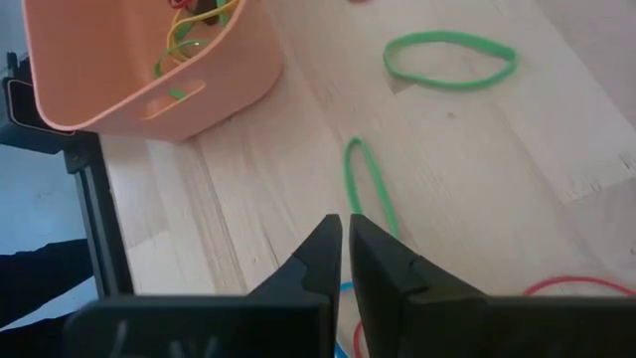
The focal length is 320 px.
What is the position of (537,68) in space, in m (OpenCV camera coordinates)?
(0.124, -0.062, 0.179)

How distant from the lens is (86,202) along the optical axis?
267mm

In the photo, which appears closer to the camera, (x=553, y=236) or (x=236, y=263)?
(x=553, y=236)

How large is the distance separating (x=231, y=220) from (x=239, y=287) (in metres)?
0.046

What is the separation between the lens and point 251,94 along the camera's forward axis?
21.5cm

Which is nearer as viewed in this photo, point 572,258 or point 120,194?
point 572,258

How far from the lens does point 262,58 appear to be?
7.56 inches

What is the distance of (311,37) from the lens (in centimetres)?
22.7

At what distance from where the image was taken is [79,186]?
27.3 centimetres

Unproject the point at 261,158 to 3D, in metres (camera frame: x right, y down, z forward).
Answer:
(-0.038, -0.013, 0.224)

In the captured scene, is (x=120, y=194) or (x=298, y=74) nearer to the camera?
(x=298, y=74)

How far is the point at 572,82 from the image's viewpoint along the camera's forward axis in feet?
0.567

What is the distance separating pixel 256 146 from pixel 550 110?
17.8 cm

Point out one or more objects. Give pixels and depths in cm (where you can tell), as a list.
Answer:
- bin (149, 71): 26.6 cm
- green band (368, 185)

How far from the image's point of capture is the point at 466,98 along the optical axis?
188mm

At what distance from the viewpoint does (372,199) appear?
0.196m

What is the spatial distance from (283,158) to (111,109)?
10.2 cm

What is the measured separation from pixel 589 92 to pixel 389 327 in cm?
17.9
